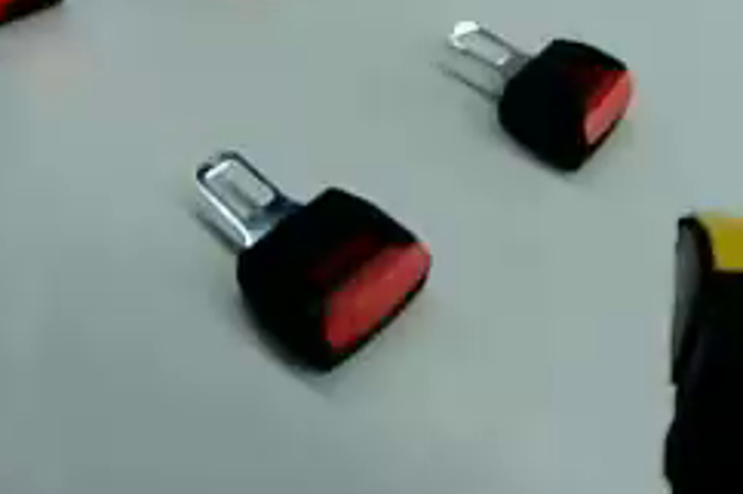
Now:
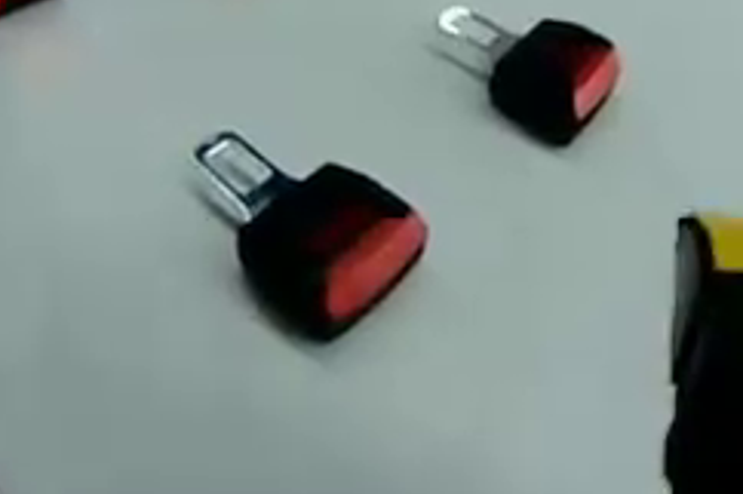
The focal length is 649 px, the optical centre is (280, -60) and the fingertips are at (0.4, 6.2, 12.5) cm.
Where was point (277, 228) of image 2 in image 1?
[278, 254]
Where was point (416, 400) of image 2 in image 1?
[418, 424]
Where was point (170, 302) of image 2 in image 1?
[168, 322]
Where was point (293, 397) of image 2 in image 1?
[291, 422]
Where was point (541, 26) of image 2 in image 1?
[553, 45]
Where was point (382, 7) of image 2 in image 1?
[391, 20]
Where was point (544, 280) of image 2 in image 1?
[550, 309]
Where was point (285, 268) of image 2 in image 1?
[285, 297]
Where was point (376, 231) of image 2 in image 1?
[378, 260]
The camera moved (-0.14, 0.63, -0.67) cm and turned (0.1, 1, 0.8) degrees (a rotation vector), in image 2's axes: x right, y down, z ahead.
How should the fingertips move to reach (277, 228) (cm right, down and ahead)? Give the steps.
Same point in image 1: (278, 254)
Lens distortion: too large to triangulate
Depth by eye: about 18.6 cm
Right of the camera: about -0.1 cm
Down from the camera: about 8.9 cm
Offset = (right, down, depth) - fingertips = (-0.1, 8.9, 18.6) - (0.4, 6.2, 12.5) = (-0.5, 2.7, 6.1) cm
Would closing now pinch that exact spot? no
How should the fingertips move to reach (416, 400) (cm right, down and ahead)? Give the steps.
Same point in image 1: (418, 424)
Lens distortion: too large to triangulate
Depth by eye: about 15.7 cm
Right of the camera: about 4.1 cm
Down from the camera: about 14.0 cm
Offset = (right, down, depth) - fingertips = (4.1, 14.0, 15.7) - (0.4, 6.2, 12.5) = (3.7, 7.8, 3.2) cm
Would closing now pinch that exact spot? no
